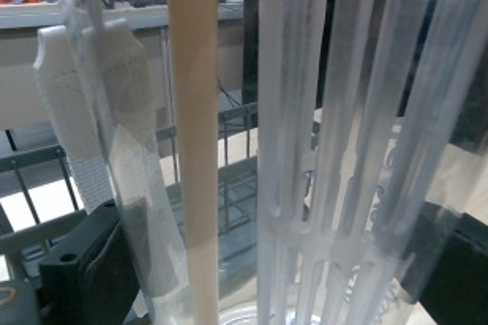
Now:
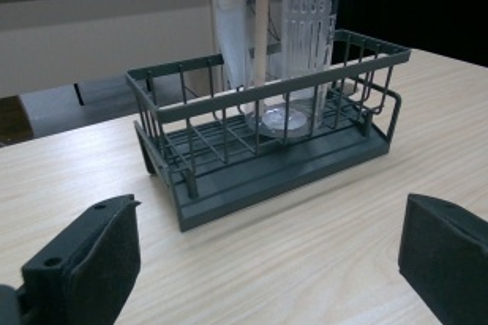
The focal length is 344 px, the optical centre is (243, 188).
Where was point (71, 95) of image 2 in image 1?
[2, 140]
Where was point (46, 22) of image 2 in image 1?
out of view
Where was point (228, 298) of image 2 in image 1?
out of view
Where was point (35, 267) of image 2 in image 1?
on the gripper
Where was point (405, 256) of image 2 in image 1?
on the gripper
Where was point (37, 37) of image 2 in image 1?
out of view
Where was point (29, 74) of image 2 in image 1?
out of view
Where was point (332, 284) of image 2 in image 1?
out of view
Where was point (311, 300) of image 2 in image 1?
out of view
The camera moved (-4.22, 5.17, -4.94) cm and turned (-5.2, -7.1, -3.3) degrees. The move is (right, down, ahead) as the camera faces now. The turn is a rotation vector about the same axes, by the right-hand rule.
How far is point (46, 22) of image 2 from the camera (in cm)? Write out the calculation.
In image 1: out of view, so can't triangulate
Estimated depth: about 133.2 cm
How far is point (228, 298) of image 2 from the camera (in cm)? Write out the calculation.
In image 1: out of view, so can't triangulate
Estimated depth: about 22.7 cm
